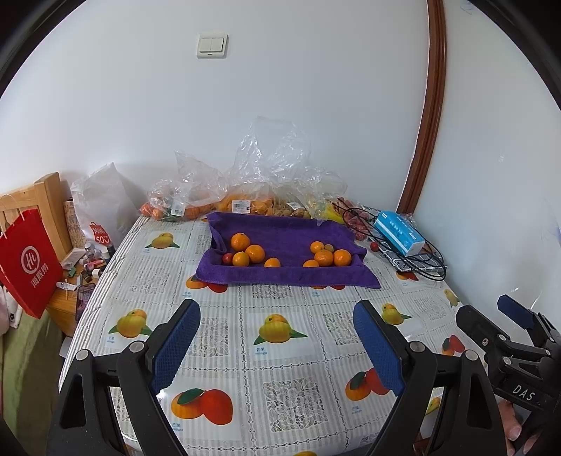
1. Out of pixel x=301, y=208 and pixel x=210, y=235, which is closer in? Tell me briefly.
Closer: pixel x=210, y=235
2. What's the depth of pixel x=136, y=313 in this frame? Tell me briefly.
Around 11.9 inches.
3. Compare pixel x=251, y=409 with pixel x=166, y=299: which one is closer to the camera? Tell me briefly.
Pixel x=251, y=409 is the nearer one.
